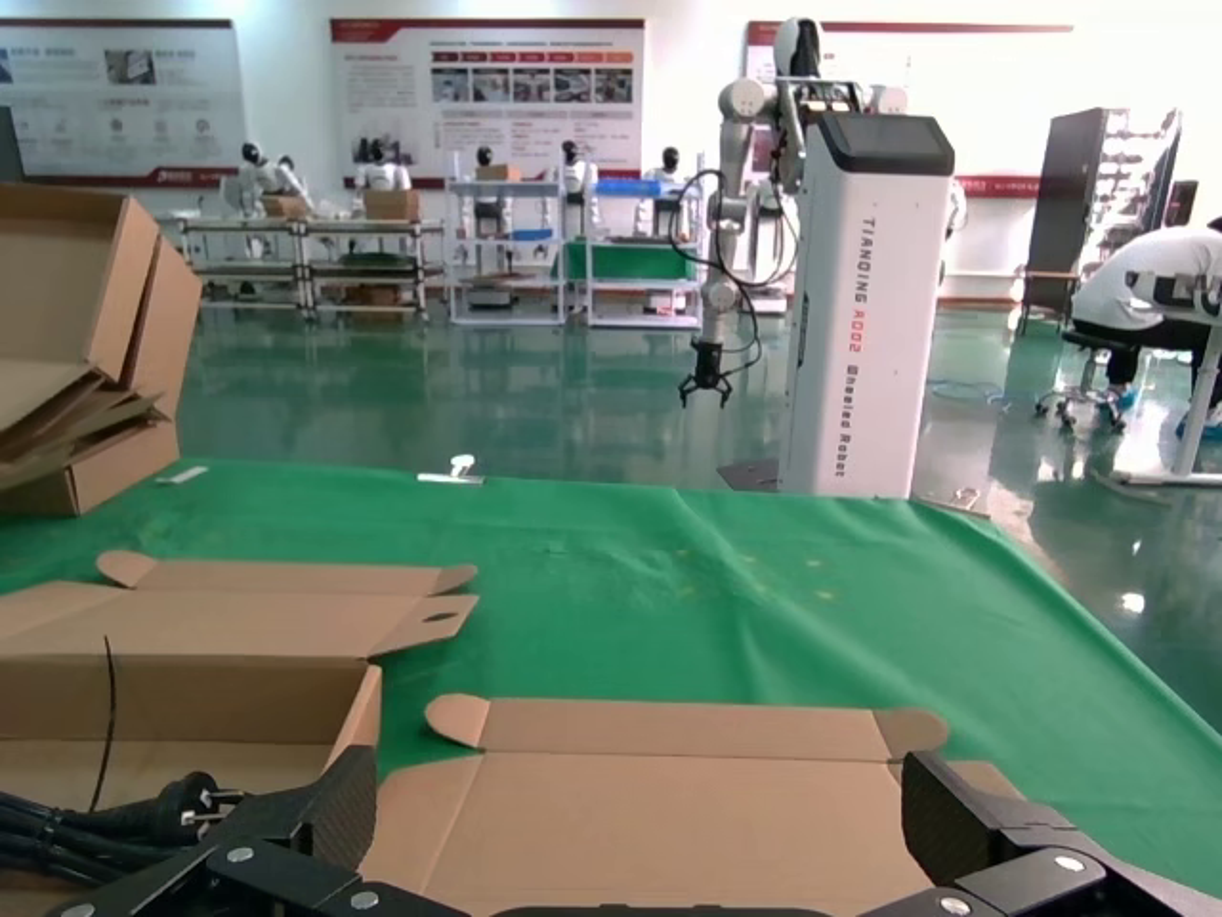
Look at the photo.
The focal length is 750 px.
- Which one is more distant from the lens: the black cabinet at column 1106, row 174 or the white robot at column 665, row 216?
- My answer is the white robot.
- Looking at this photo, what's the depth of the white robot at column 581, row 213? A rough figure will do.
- Around 550 centimeters.
